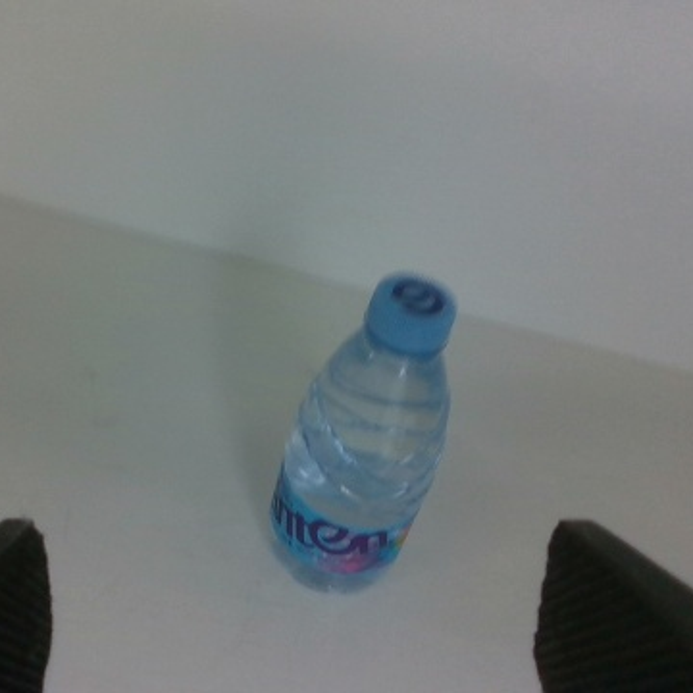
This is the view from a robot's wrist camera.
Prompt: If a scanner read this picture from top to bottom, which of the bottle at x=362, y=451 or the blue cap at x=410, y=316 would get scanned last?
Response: The bottle.

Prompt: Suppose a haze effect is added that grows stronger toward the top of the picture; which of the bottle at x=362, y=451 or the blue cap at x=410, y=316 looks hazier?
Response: The blue cap.

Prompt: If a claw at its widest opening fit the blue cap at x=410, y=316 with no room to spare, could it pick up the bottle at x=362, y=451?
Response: No.

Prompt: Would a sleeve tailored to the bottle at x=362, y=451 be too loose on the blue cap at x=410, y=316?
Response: Yes.

